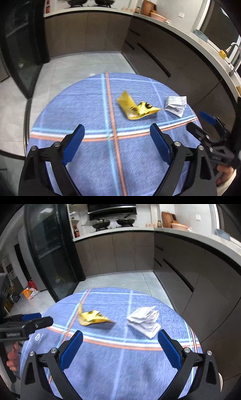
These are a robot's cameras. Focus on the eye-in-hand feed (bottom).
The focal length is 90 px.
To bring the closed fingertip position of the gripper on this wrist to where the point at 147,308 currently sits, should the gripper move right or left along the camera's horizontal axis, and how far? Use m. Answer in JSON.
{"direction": "right", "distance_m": 0.054}

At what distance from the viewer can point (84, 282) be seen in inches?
59.67

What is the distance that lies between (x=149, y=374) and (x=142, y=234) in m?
1.511

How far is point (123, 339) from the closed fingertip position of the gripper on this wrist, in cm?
7.6

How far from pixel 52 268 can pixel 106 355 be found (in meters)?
1.228

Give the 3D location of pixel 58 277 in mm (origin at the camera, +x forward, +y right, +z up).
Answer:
(1020, -860, 372)

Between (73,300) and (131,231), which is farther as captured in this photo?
(131,231)

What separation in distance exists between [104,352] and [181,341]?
173 mm

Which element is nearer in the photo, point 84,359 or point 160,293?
point 84,359

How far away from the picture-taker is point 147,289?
3.933 ft

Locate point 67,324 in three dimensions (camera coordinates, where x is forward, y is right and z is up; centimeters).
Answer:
(23.6, -15.8, -5.9)

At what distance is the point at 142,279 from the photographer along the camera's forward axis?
1.367 m

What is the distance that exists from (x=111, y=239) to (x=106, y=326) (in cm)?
136.9

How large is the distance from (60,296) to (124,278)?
1.008 metres

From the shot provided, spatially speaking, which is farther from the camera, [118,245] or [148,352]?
[118,245]

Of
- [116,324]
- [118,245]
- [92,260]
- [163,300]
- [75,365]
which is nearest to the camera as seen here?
[75,365]

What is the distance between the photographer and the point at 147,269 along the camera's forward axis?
150.3 cm

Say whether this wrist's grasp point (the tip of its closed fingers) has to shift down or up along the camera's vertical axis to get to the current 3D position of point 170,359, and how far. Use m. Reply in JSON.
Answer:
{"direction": "down", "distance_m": 0.020}

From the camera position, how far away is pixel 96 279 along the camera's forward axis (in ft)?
4.999

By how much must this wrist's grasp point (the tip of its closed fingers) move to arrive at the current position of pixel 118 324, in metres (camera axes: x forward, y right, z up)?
(0.094, -0.007, -0.012)

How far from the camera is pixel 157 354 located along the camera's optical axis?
0.160 metres

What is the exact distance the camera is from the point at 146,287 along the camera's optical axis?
1.238 meters

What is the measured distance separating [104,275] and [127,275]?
1.351 ft

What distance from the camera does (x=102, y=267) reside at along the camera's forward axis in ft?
4.855

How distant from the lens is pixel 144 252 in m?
1.279

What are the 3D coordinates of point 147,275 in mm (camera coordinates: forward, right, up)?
(1455, 440, 491)

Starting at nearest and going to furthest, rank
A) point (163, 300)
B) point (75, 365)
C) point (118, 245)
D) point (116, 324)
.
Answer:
1. point (75, 365)
2. point (116, 324)
3. point (163, 300)
4. point (118, 245)
